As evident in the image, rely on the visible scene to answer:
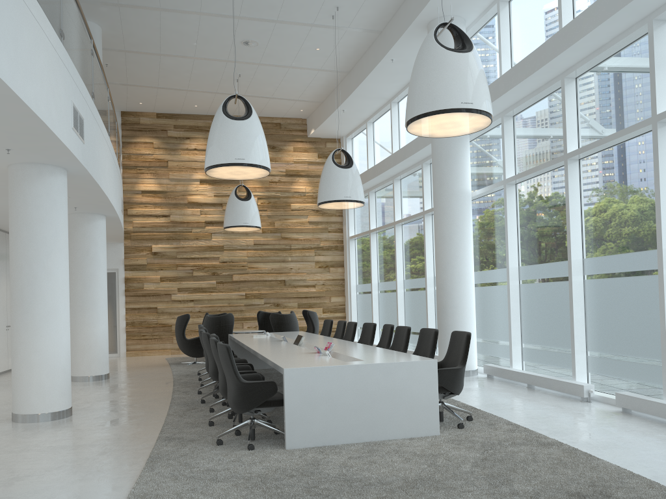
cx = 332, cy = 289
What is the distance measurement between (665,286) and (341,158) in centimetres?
1204

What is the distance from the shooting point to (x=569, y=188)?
25.0 ft

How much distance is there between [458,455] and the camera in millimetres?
4812

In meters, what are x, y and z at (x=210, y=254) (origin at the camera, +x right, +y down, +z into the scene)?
(-3.43, -0.98, 16.16)

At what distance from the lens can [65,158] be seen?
677 centimetres

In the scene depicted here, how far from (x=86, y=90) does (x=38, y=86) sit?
235 centimetres

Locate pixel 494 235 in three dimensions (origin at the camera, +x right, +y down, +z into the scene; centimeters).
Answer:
(277, -92, 988)

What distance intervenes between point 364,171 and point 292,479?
1266 cm

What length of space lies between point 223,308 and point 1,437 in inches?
399

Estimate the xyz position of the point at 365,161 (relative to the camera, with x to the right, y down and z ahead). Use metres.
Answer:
(0.90, -3.53, 15.88)

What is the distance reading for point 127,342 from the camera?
15.6m

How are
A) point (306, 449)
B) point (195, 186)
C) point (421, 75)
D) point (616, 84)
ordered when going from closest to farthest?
point (306, 449) → point (421, 75) → point (616, 84) → point (195, 186)

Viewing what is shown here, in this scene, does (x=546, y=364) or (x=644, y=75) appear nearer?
(x=644, y=75)

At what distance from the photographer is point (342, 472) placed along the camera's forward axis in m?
4.43

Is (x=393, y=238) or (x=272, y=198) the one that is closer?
(x=393, y=238)

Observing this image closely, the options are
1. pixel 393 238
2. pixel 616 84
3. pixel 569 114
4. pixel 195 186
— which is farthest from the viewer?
pixel 195 186

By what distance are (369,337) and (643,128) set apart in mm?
4720

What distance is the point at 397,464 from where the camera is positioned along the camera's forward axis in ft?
15.1

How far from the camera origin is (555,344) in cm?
827

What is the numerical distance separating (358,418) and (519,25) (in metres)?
6.96

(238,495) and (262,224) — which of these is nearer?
(238,495)

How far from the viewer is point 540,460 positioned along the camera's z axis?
181 inches

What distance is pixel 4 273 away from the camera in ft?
40.9
